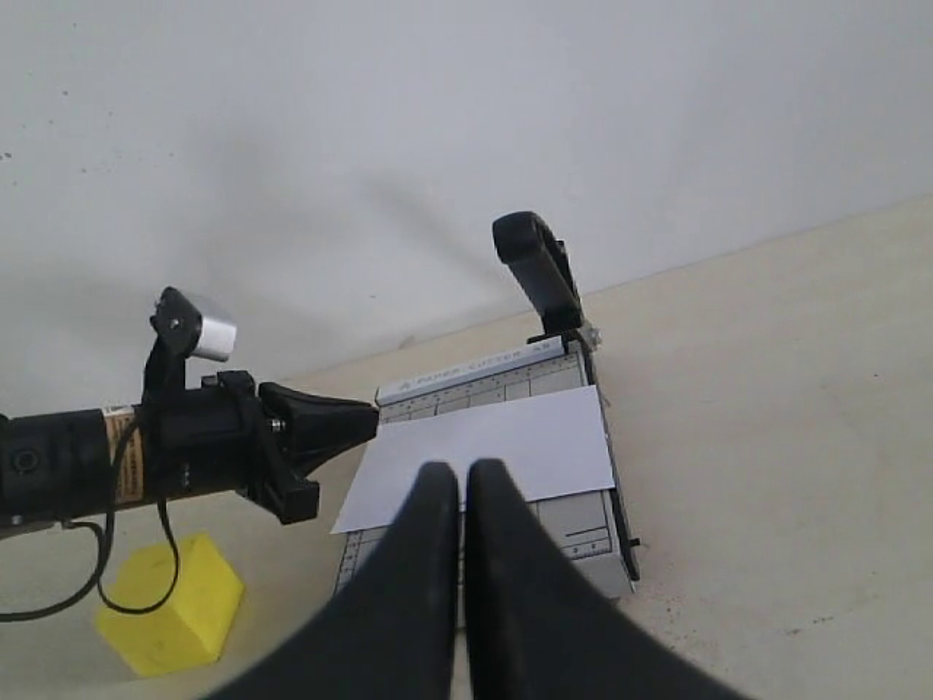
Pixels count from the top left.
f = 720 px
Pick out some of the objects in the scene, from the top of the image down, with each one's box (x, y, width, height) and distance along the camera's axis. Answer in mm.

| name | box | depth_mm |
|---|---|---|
| white paper sheet | [332, 386, 282, 146] | 478 |
| yellow cube | [95, 534, 148, 143] | 463 |

